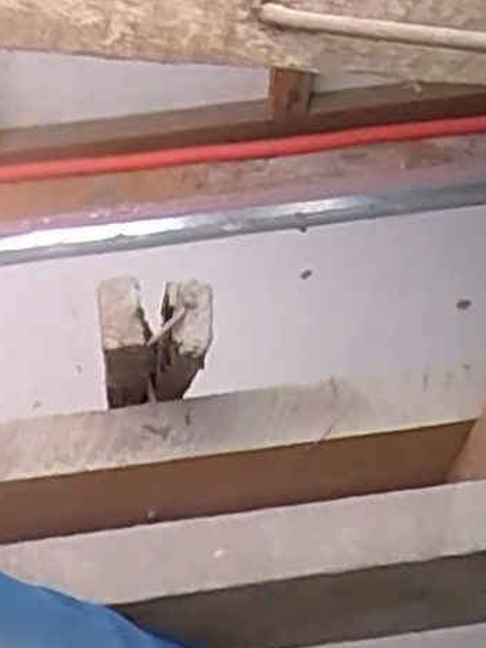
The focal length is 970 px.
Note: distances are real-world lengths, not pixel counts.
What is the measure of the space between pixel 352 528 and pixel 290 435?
0.246 feet

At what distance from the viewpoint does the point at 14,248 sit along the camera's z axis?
4.314 feet

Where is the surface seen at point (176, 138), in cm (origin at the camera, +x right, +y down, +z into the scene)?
(-9.2, -25.3, 132.4)

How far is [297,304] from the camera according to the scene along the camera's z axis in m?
1.309

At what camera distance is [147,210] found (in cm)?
133.1

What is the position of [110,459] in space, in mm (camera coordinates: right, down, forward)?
(-80, 82, 584)

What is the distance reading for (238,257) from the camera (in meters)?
1.322

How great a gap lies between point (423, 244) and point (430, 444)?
743 millimetres

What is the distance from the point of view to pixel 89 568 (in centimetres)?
52.2

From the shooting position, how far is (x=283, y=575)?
0.529 m

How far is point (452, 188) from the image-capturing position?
1433 millimetres

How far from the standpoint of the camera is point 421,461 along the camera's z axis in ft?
2.037

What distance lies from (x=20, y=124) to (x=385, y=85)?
0.502 meters

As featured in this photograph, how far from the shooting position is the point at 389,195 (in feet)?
4.686

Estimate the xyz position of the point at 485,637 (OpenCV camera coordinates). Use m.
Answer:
(0.239, 0.312, 0.994)

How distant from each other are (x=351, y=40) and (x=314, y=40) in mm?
10
